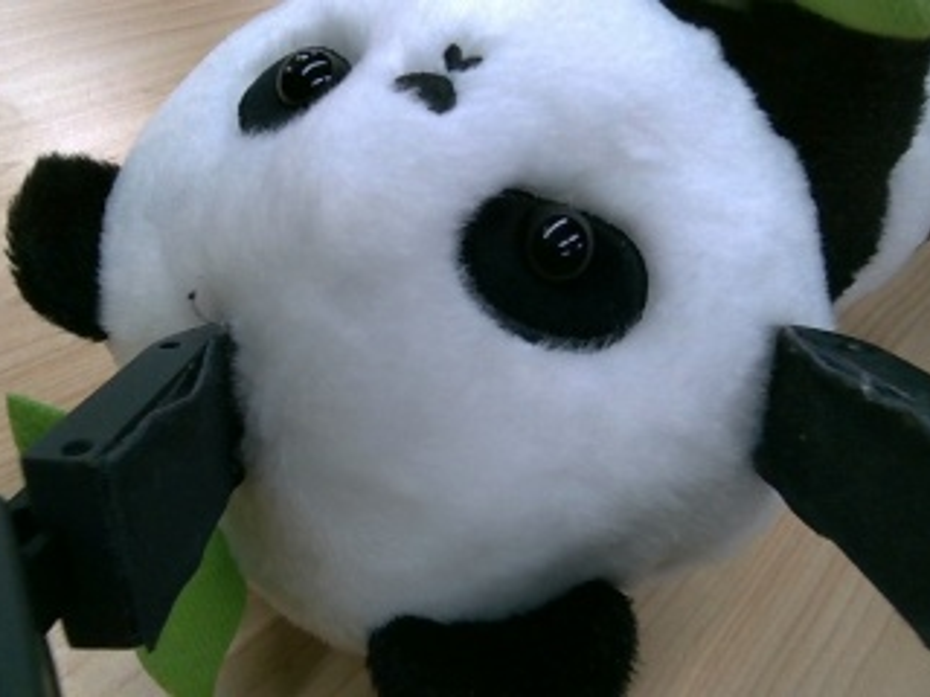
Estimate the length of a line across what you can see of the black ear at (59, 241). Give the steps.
Real size: about 2.7 cm
Endpoints: (54, 321), (65, 159)
Apparent size = sqrt((65 - 54)^2 + (321 - 159)^2) = 162 px
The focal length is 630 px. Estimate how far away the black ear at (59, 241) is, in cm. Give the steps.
Distance = focal length * real size / apparent size = 630 * 2.7 / 162 = 10.5 cm
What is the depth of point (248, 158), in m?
0.090
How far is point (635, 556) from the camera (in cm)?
8.3
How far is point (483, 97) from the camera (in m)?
0.082
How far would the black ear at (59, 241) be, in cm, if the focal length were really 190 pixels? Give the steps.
Distance = focal length * real size / apparent size = 190 * 2.7 / 162 = 3.2 cm
